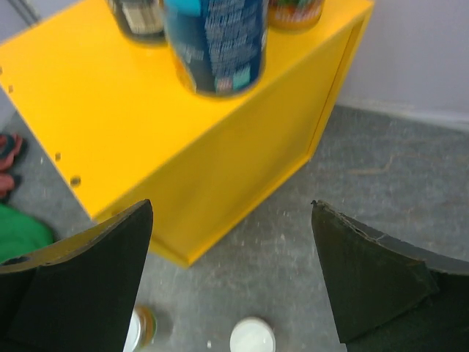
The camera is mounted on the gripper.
In the direction the gripper is pointing, how far off is the blue can, in m? 0.114 m
My fingers vs the blue can: how far apart, left to right, in m? left 0.009 m
